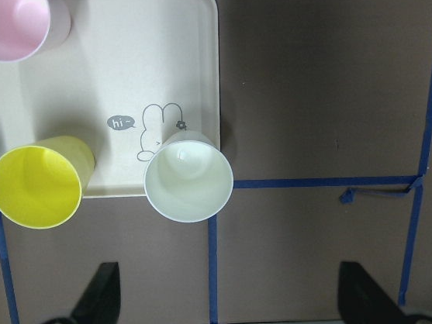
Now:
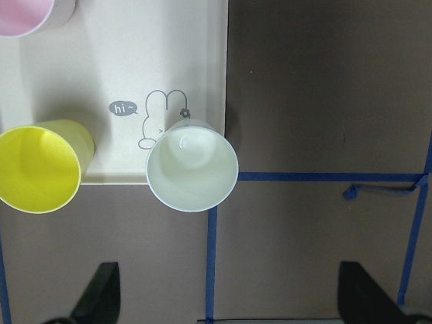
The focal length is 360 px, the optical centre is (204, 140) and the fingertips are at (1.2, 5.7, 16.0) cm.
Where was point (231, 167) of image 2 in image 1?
[227, 178]
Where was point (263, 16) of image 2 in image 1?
[252, 29]
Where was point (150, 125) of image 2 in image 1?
[148, 137]
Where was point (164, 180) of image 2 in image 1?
[162, 192]
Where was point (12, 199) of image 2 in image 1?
[16, 215]
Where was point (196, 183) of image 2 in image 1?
[194, 193]
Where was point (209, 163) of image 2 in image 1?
[206, 173]
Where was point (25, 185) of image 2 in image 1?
[29, 201]
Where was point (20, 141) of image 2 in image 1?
[22, 159]
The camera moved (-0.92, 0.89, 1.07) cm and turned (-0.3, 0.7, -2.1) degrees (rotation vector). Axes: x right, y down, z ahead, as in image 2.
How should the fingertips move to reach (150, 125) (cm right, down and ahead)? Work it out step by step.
In image 1: (148, 137)
Lens distortion: small
With the camera's turn undone = (148, 137) rotated by (0.3, -0.7, 2.1) degrees = (144, 133)
Shift in y = 133 - 125 = 8 px, too small to triangulate
Depth by eye: about 37.3 cm
Right of the camera = (x - centre x) * depth / focal length = (150 - 204) * 37.3 / 360 = -5.6 cm
Down from the camera = (y - centre y) * depth / focal length = (125 - 140) * 37.3 / 360 = -1.6 cm
Offset = (right, down, depth) - fingertips = (-5.6, -1.6, 37.3) - (1.2, 5.7, 16.0) = (-6.8, -7.3, 21.3) cm
Would closing now pinch that exact spot? no
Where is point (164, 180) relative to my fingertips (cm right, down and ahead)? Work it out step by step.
In image 1: (162, 192)
Lens distortion: small
With the camera's turn undone = (162, 192) rotated by (0.3, -0.7, 2.1) degrees = (156, 189)
Shift in y = 189 - 180 = 9 px, too small to triangulate
Depth by eye: about 33.3 cm
Right of the camera = (x - centre x) * depth / focal length = (164 - 204) * 33.3 / 360 = -3.7 cm
Down from the camera = (y - centre y) * depth / focal length = (180 - 140) * 33.3 / 360 = 3.7 cm
Offset = (right, down, depth) - fingertips = (-3.7, 3.7, 33.3) - (1.2, 5.7, 16.0) = (-4.9, -2.0, 17.3) cm
Would closing now pinch that exact spot? no
